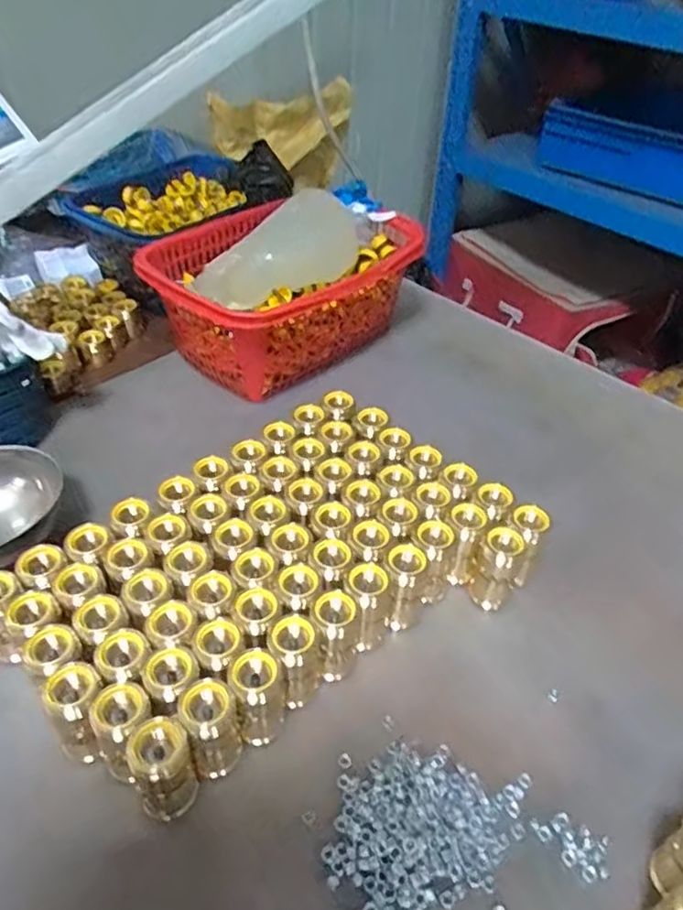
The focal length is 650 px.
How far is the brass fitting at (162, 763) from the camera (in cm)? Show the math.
Edge pixels: (148, 720), (177, 818)
True size ~ 5.7 cm
Size in the image = sqrt((177 - 148)**2 + (818 - 720)**2) = 102 px
Depth = focal length * true size / size in the image = 650 * 5.7 / 102 = 36.3 cm
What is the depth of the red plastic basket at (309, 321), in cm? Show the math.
Edge pixels: (134, 257), (422, 257)
True size ~ 31.4 cm
Size in the image = 422 - 134 = 288 px
Depth = focal length * true size / size in the image = 650 * 31.4 / 288 = 70.9 cm
